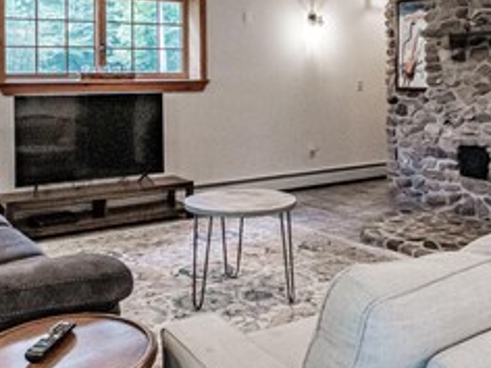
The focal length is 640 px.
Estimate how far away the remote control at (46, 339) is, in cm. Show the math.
Opposite edges: (27, 362), (71, 321)
Physical size across the line of sight ≈ 14.6 cm
Apparent size = sqrt((71 - 27)^2 + (362 - 321)^2) = 60 px
Distance from the camera = focal length * physical size / apparent size = 640 * 14.6 / 60 = 155.7 cm
